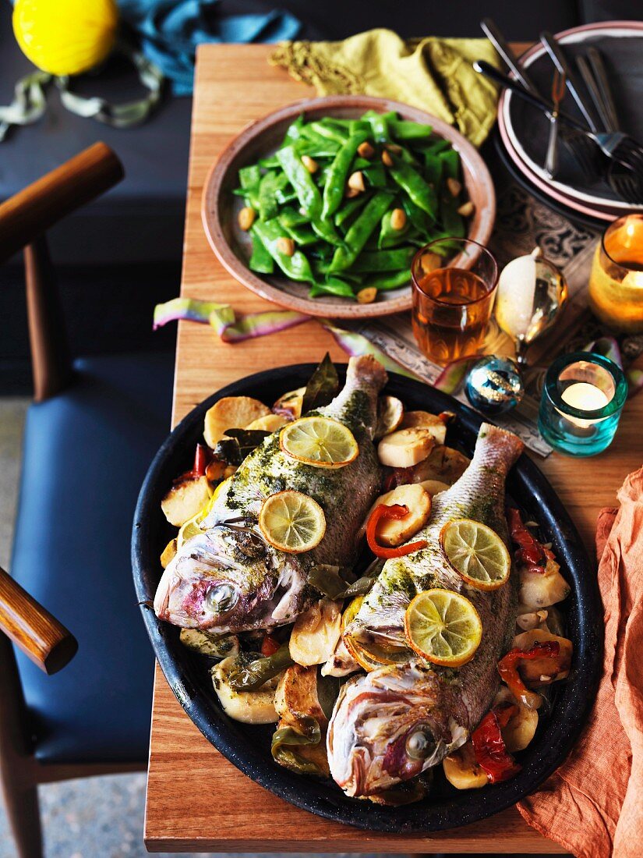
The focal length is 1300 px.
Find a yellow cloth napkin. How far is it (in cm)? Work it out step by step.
Pixel: (403, 74)
Edge pixels: (276, 50), (496, 93)
Span in pixels = sqrt((496 - 276)**2 + (93 - 50)**2) = 224 px
True span ~ 22.0 cm
Distance = focal length * true span / span in pixels = 1300 * 22.0 / 224 = 127.7 cm
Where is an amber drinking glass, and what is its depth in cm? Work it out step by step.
Pixel: (452, 298)
Edge pixels: (444, 365), (459, 239)
Span in pixels = sqrt((459 - 444)**2 + (365 - 239)**2) = 127 px
True span ~ 10.6 cm
Distance = focal length * true span / span in pixels = 1300 * 10.6 / 127 = 108.5 cm
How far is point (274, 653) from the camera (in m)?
0.930
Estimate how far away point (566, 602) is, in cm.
97.0
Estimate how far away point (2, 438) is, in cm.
166.2
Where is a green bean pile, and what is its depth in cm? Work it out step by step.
Pixel: (352, 203)
Edge pixels: (241, 228), (459, 178)
Span in pixels = sqrt((459 - 241)**2 + (228 - 178)**2) = 224 px
True span ~ 19.7 cm
Distance = focal length * true span / span in pixels = 1300 * 19.7 / 224 = 114.3 cm
